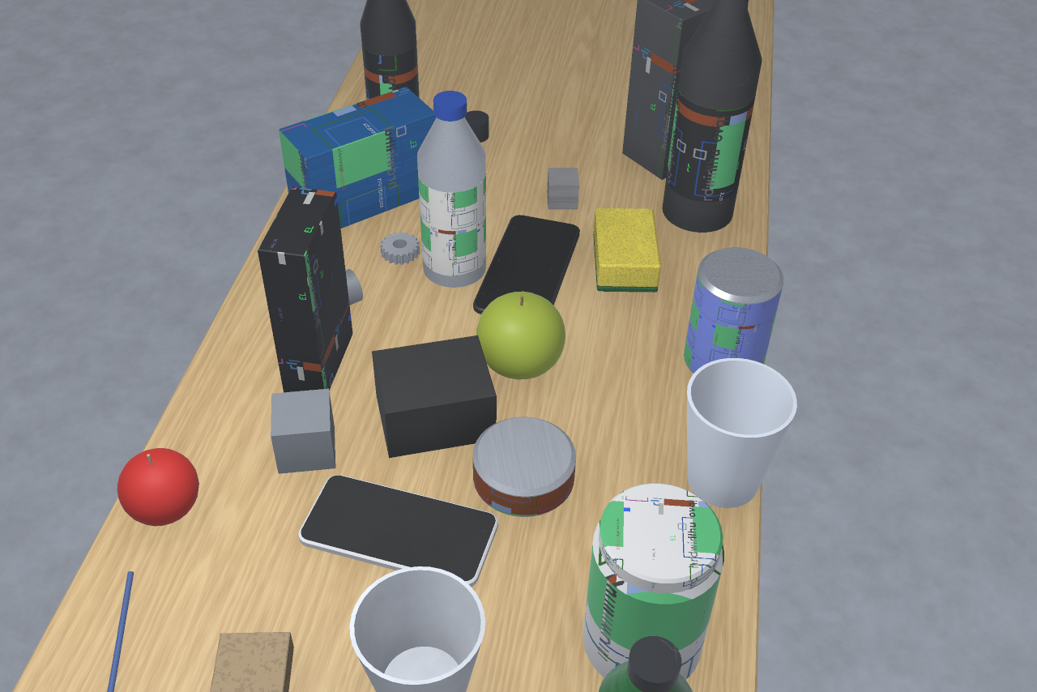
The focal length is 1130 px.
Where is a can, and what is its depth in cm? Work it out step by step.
Location: (523, 467)
Edge pixels: (473, 466), (574, 466)
Span in pixels = 574 - 473 = 101 px
Physical span ≈ 8.2 cm
Depth = focal length × physical span / span in pixels = 1130 × 8.2 / 101 = 91.7 cm
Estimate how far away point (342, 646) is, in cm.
83.5
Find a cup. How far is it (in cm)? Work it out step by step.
Location: (418, 631)
Edge pixels: (350, 629), (484, 629)
Span in pixels = 484 - 350 = 134 px
Physical span ≈ 9.0 cm
Depth = focal length × physical span / span in pixels = 1130 × 9.0 / 134 = 75.9 cm
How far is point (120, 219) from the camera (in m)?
2.35
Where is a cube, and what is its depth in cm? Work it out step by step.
Location: (563, 188)
Edge pixels: (563, 168), (563, 209)
Span in pixels = 209 - 168 = 41 px
Physical span ≈ 4.4 cm
Depth = focal length × physical span / span in pixels = 1130 × 4.4 / 41 = 121.3 cm
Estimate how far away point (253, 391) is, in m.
1.02
